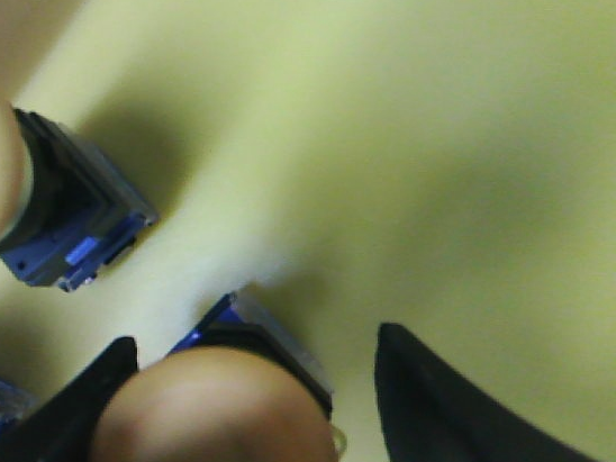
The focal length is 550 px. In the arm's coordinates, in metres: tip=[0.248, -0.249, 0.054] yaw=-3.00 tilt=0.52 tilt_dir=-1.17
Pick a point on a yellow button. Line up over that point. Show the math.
Yellow button: at (217, 427)
Going straight down, the gripper lands at: (267, 375)
Error right in the picture ≈ -0.001 m
Error up in the picture ≈ -0.002 m
Picture right, in the arm's axes = (cos(yaw), sin(yaw)) = (cos(-3.00), sin(-3.00)) = (-0.990, -0.141)
Picture up, in the arm's axes = (-sin(yaw), cos(yaw)) = (0.141, -0.990)
Move = error right * picture right + error up * picture up = -0.001 * (-0.990, -0.141) + (-0.002) * (0.141, -0.990) = (0.001, 0.002) m
New position = tip + move = (0.248, -0.249) + (0.001, 0.002) = (0.249, -0.247) m
Distance to move = sqrt(0.001^2 + 0.002^2) = 0.002 m
Lined up before the move (within 0.02 m)? 0.002 < 0.02, so yes
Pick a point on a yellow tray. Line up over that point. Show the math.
Yellow tray: at (436, 135)
Going straight down, the gripper lands at: (267, 375)
Error right in the picture ≈ 0.044 m
Error up in the picture ≈ 0.061 m
Picture right, in the arm's axes = (cos(yaw), sin(yaw)) = (cos(-3.00), sin(-3.00)) = (-0.990, -0.141)
Picture up, in the arm's axes = (-sin(yaw), cos(yaw)) = (0.141, -0.990)
Move = error right * picture right + error up * picture up = 0.044 * (-0.990, -0.141) + 0.061 * (0.141, -0.990) = (-0.035, -0.067) m
New position = tip + move = (0.248, -0.249) + (-0.035, -0.067) = (0.213, -0.316) m
Distance to move = sqrt((-0.035)^2 + (-0.067)^2) = 0.076 m
Lined up before the move (within 0.02 m)? 0.076 >= 0.02, so no
